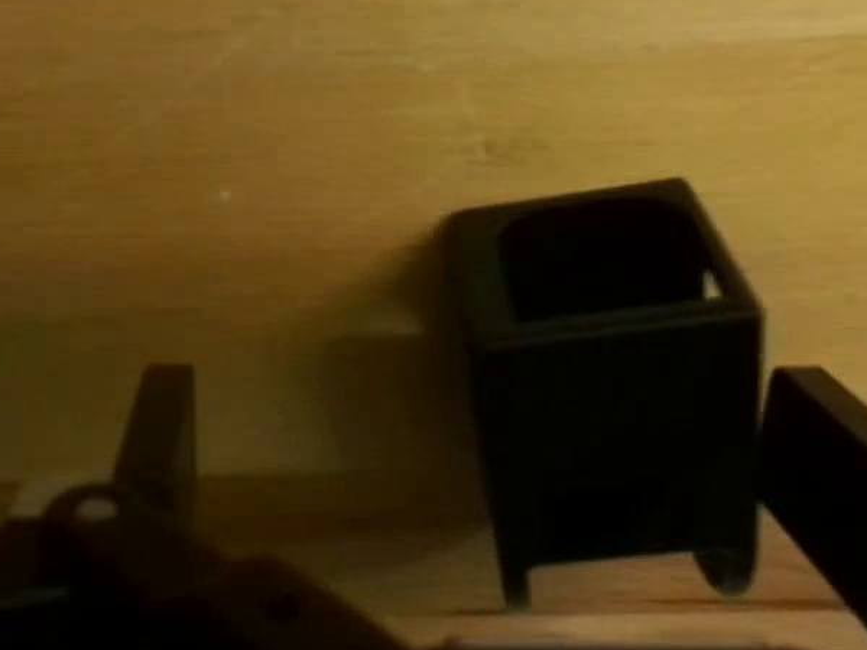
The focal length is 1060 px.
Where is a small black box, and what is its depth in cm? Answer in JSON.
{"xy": [646, 392], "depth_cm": 16.2}
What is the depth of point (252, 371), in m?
0.220
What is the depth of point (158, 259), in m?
0.207
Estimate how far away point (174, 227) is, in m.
0.203
